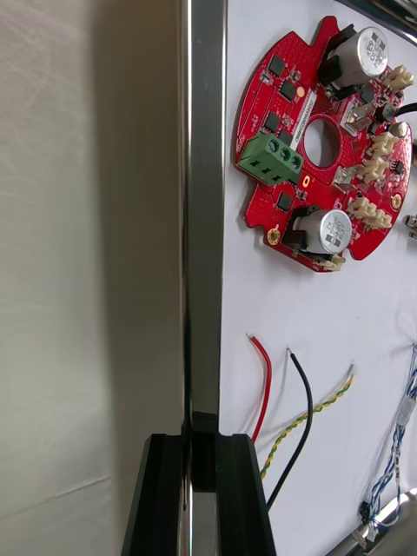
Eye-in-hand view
**Question:** How far off is the round red circuit board at pixel 317,139 from the surface at 99,232? (in millimeters)
**Answer:** ~114 mm

**Question:** Compute the depth of the round red circuit board at pixel 317,139 in camera coordinates. (in millimeters)
**Answer:** ~162 mm

**Question:** At what distance from the camera does the surface at 79,128 appear? (in millimeters)
**Answer:** ~101 mm

